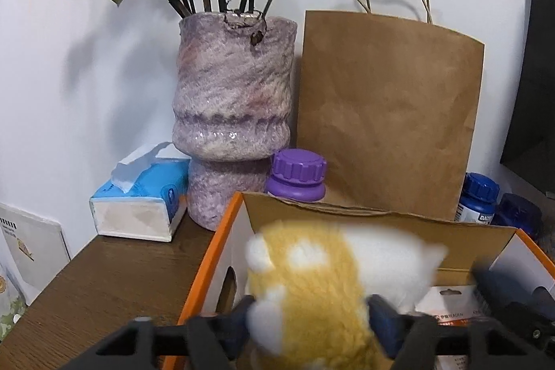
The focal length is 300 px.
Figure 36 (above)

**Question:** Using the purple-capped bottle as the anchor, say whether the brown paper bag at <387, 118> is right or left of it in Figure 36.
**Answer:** right

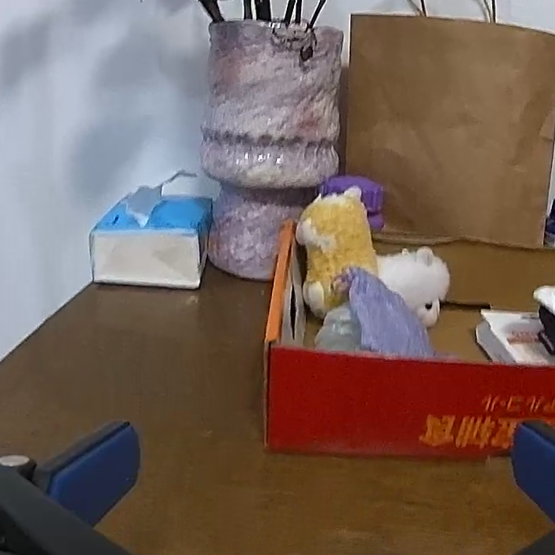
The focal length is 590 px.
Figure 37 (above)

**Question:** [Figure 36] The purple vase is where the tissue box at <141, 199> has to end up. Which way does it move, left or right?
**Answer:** right

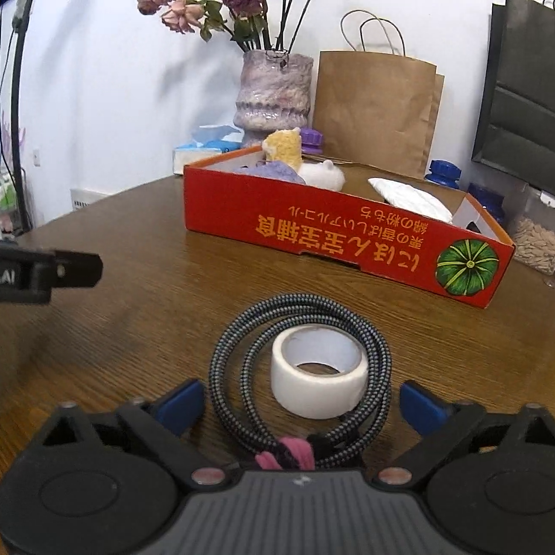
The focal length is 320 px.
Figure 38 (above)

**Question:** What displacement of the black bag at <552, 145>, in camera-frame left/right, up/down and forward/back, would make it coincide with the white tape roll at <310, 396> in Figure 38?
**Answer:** left by 350 mm / down by 271 mm / back by 157 mm

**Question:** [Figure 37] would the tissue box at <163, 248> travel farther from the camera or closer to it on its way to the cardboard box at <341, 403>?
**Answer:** closer

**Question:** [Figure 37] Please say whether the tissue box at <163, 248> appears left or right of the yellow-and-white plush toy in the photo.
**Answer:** left

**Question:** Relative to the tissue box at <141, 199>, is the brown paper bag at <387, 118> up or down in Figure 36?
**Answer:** up

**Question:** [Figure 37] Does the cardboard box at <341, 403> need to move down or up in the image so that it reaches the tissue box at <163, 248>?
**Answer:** up

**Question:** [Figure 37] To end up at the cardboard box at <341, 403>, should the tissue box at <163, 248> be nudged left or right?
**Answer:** right

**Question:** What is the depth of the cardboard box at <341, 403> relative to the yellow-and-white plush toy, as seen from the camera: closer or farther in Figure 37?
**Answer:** closer

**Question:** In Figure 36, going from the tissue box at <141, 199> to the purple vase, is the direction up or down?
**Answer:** up

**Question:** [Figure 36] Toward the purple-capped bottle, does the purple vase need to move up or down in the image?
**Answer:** down

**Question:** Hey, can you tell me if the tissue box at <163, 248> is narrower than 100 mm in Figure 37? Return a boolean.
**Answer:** true

